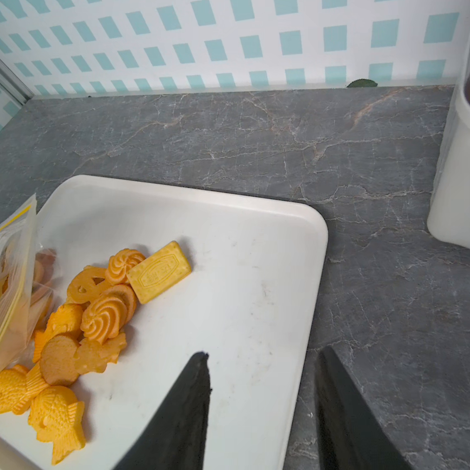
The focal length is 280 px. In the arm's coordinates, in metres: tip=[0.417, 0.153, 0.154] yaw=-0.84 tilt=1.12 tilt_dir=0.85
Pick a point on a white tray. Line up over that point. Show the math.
White tray: at (238, 311)
Where the gripper would land: (306, 408)
Gap right in the picture ≈ -0.054 m
Gap up in the picture ≈ 0.069 m
Picture right, in the arm's axes = (cos(yaw), sin(yaw)) = (cos(-0.84), sin(-0.84)) = (0.667, -0.745)
Picture up, in the arm's axes = (-sin(yaw), cos(yaw)) = (0.745, 0.667)
Move = gap right · picture right + gap up · picture up = -0.054 · (0.667, -0.745) + 0.069 · (0.745, 0.667) = (0.015, 0.086) m
Target = tip + move = (0.417, 0.153) + (0.015, 0.086) = (0.432, 0.239) m
Distance to move = √(0.015² + 0.086²) = 0.087 m
Lined up before moving (within 0.02 m)? 0.087 ≥ 0.02, so no
